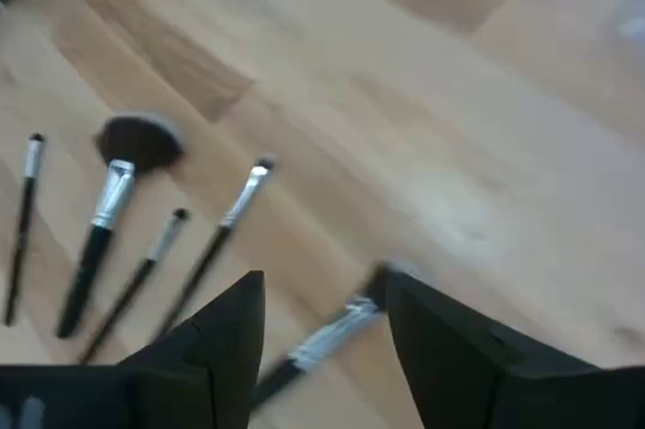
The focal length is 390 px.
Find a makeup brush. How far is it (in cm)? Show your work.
Location: (36, 144)
Edge pixels: (9, 325), (37, 133)
Span in the image = √((37 − 9)² + (325 − 133)²) = 194 px
Actual span ≈ 14.1 cm
Distance from the camera = focal length × actual span / span in the image = 390 × 14.1 / 194 = 28.3 cm
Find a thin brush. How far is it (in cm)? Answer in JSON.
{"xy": [158, 252], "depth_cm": 23.7}
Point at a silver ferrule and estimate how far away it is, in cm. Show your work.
Location: (118, 187)
Edge pixels: (105, 227), (125, 162)
Span in the image = √((125 − 105)² + (227 − 162)²) = 68 px
Actual span ≈ 4.4 cm
Distance from the camera = focal length × actual span / span in the image = 390 × 4.4 / 68 = 25.2 cm
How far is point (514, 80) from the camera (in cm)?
20.3
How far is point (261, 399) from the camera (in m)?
0.195
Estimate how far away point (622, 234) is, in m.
0.172
